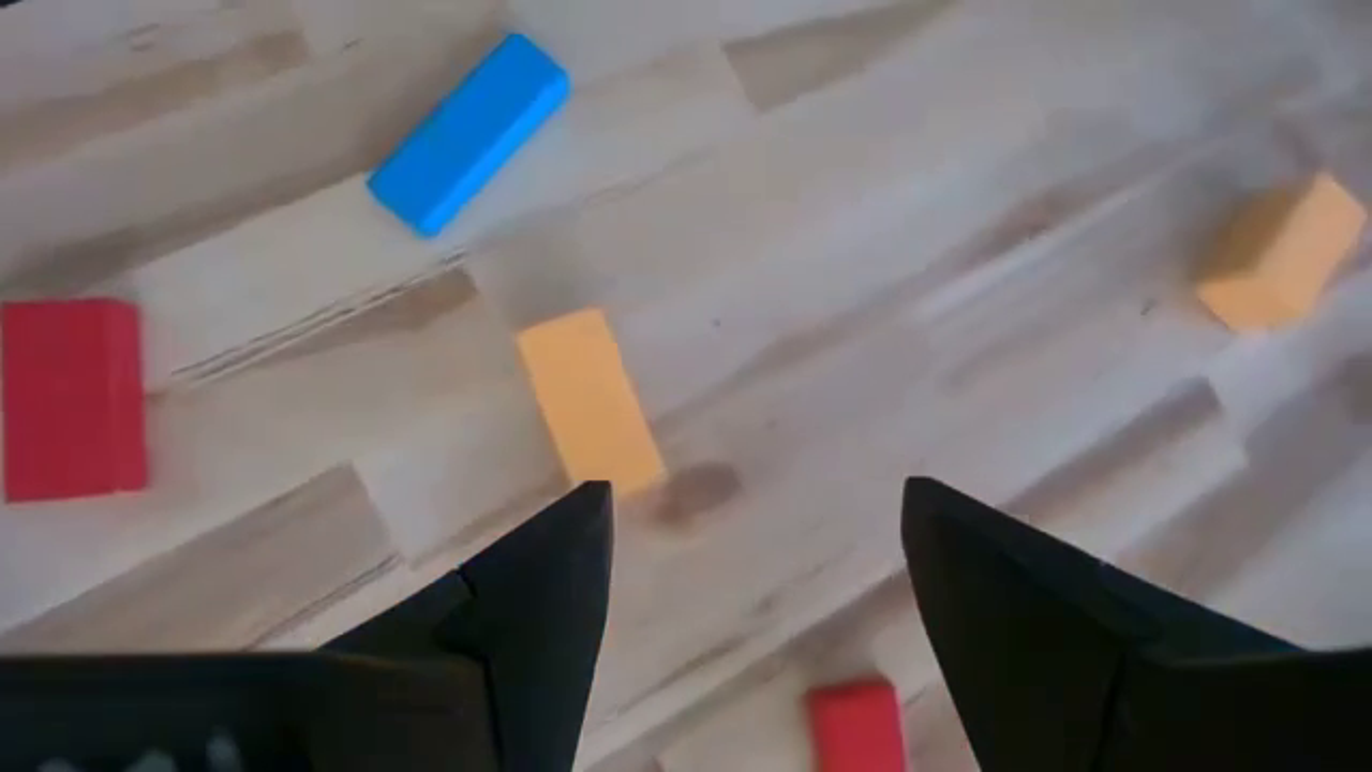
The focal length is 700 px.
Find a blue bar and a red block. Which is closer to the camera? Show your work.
Blue bar: at (470, 131), depth: about 23.6 cm
Red block: at (73, 397), depth: about 20.8 cm
Comparison: 20.8 < 23.6
Closer: red block
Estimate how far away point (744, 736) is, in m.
0.254
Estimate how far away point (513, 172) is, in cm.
25.4
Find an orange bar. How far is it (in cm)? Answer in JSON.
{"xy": [590, 402], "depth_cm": 22.5}
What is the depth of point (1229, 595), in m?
0.301
